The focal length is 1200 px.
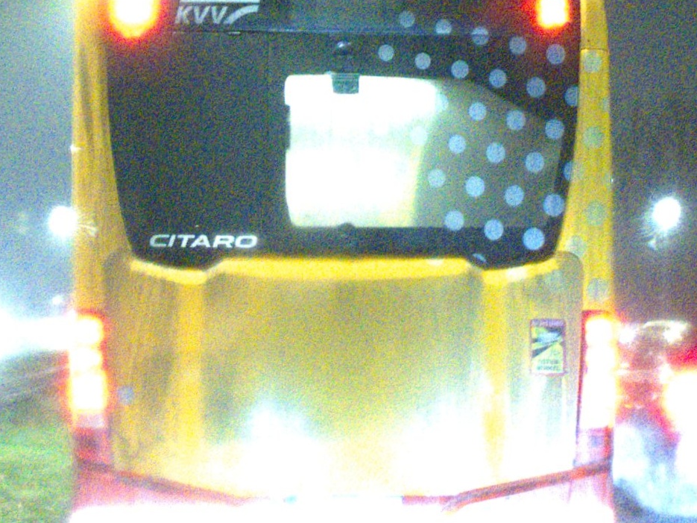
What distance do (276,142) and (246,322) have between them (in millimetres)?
769

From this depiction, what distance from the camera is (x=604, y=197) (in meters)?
5.43

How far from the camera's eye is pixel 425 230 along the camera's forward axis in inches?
212

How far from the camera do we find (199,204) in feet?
17.8

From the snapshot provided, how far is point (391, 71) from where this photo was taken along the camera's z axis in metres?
5.39

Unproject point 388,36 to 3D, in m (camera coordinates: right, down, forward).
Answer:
(0.18, -0.96, 5.46)

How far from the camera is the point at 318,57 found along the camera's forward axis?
5.40 meters

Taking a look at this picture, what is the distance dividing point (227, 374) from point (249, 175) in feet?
2.79

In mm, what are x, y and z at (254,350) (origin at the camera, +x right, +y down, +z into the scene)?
(-419, 377, 5371)

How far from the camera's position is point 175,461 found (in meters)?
5.31

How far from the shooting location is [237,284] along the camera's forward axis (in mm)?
5358

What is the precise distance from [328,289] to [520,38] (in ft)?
4.55

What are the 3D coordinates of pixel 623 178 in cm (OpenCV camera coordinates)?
(124, -36, 541)

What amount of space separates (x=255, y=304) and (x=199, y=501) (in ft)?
2.86

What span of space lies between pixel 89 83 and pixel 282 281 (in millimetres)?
1203

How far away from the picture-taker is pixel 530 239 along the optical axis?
17.7ft

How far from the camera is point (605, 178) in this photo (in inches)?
214

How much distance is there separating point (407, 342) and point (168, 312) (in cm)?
107
